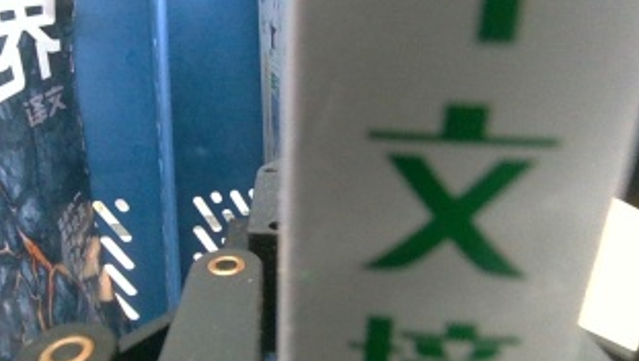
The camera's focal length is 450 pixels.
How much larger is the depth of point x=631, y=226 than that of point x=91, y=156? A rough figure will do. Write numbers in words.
thirty-six centimetres
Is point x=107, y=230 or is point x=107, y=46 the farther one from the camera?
point x=107, y=230
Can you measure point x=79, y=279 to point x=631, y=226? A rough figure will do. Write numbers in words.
sixty-one centimetres
